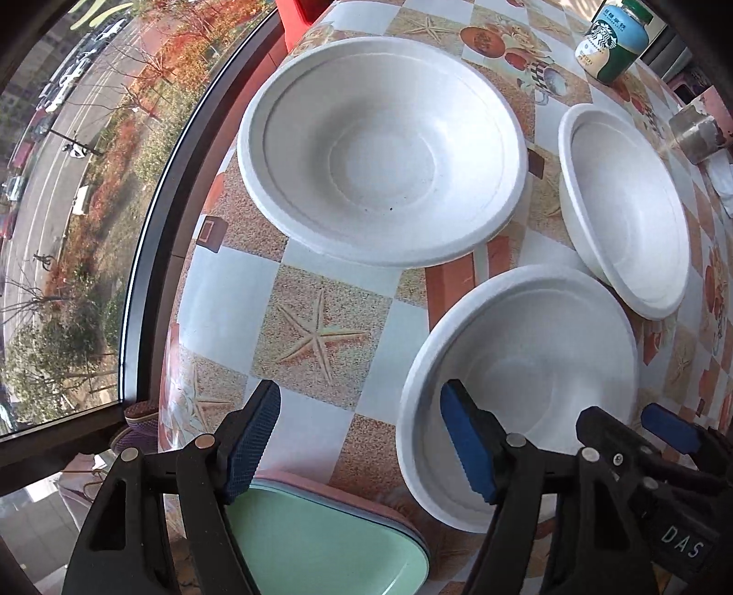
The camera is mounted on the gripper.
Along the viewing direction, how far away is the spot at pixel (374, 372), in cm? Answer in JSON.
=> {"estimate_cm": 13.1}
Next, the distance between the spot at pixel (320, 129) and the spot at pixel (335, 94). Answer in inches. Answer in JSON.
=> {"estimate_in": 0.8}
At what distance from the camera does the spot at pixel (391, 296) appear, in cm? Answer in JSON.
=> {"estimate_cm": 13.0}
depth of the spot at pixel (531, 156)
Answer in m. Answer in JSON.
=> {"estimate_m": 0.122}
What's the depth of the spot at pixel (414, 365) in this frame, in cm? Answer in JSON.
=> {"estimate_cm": 10.0}
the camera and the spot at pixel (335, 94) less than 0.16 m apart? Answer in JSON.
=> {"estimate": true}
